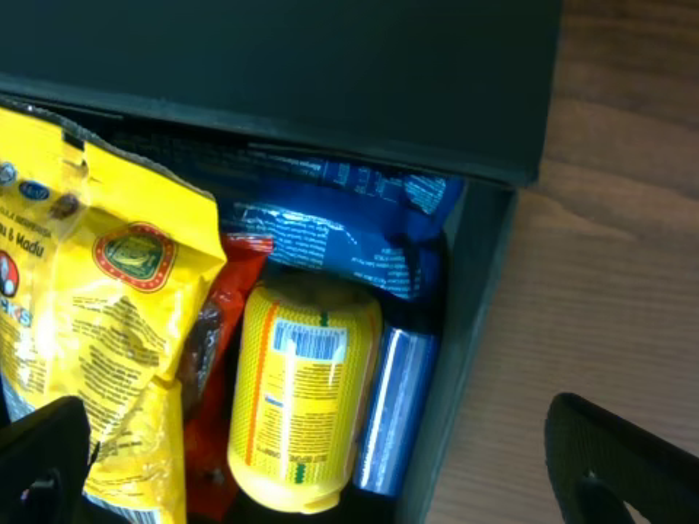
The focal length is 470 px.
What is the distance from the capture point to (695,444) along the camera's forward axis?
230 millimetres

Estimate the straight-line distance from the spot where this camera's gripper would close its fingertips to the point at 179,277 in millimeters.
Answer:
77

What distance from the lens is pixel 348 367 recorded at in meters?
0.179

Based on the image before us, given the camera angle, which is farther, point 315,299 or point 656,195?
point 656,195

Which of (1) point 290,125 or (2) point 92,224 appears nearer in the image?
(1) point 290,125

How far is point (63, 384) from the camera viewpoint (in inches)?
6.65

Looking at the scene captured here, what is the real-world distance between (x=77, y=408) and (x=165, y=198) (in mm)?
73

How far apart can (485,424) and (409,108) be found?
169 millimetres

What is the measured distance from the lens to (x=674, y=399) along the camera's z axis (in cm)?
22.5

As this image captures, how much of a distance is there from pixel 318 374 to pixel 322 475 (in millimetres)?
48

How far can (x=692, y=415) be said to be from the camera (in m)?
0.227

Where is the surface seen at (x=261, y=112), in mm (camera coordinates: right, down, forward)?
(-25, -43, 133)

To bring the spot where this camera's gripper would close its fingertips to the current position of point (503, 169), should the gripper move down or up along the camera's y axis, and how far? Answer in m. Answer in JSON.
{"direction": "up", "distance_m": 0.059}

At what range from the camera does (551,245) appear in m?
0.212

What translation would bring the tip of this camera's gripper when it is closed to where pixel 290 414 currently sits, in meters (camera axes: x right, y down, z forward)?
(-0.015, 0.024, 0.087)

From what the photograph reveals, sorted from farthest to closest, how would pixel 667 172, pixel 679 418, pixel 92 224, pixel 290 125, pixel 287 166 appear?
1. pixel 679 418
2. pixel 667 172
3. pixel 287 166
4. pixel 92 224
5. pixel 290 125

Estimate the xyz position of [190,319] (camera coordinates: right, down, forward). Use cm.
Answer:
(-5.3, 1.9, 15.5)

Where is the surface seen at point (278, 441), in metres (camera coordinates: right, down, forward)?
(-0.028, 0.071, 0.186)

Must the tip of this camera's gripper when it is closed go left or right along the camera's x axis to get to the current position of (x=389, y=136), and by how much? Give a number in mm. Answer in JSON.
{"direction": "right", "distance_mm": 19}

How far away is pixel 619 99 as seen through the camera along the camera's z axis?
195 millimetres

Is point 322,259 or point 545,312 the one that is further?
point 545,312

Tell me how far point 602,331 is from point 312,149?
0.163 metres

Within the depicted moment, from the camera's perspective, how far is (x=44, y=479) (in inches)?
3.09

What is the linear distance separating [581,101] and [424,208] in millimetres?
77

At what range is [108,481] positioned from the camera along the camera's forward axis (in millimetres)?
169

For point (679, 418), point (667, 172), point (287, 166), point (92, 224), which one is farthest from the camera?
point (679, 418)

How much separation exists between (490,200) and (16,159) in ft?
0.565
